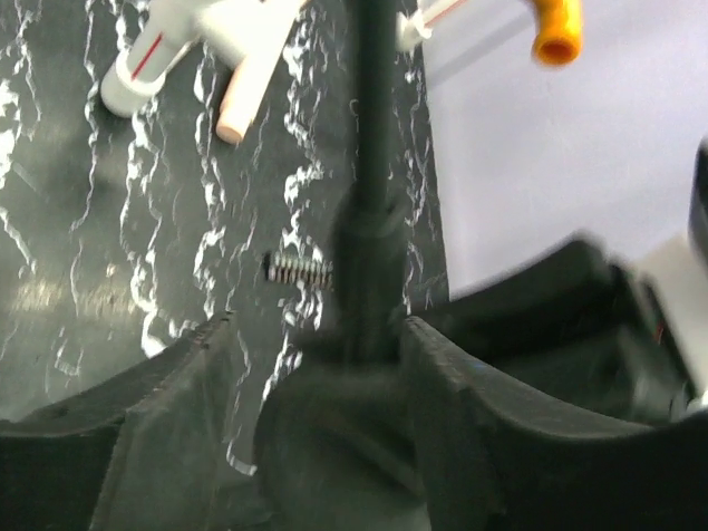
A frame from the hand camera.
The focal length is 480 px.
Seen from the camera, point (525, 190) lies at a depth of 23.5 in.
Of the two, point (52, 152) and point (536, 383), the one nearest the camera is point (536, 383).
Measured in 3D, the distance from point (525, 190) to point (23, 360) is 21.2 in.
